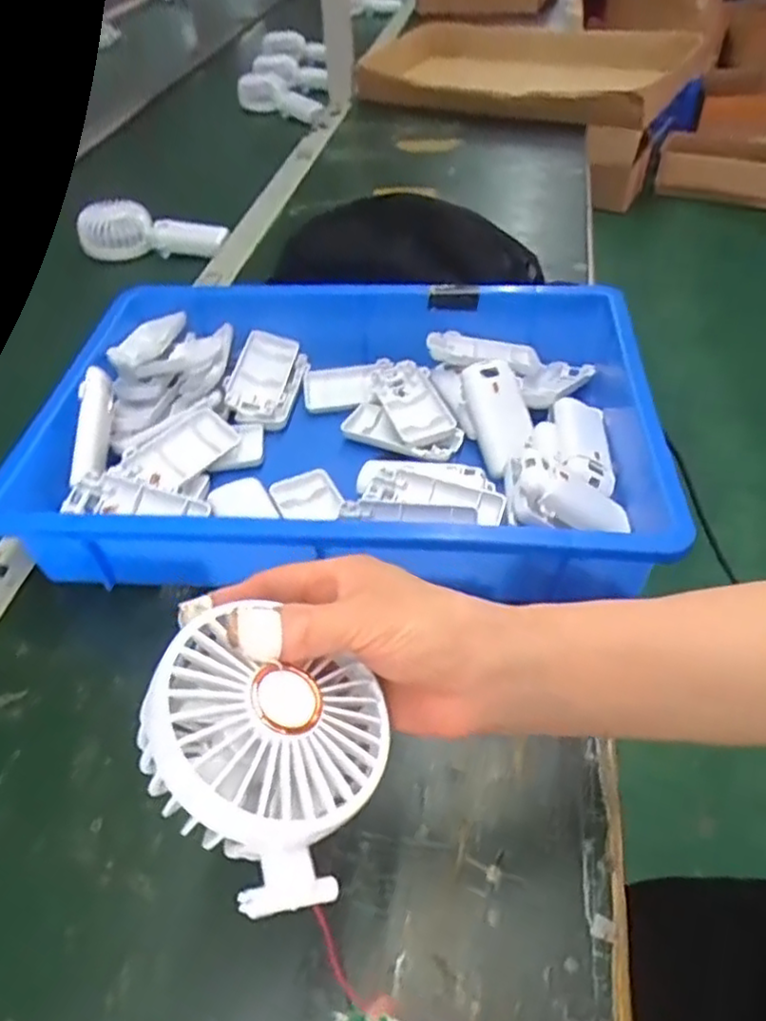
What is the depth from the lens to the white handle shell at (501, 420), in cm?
52.3
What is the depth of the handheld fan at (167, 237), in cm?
85.3
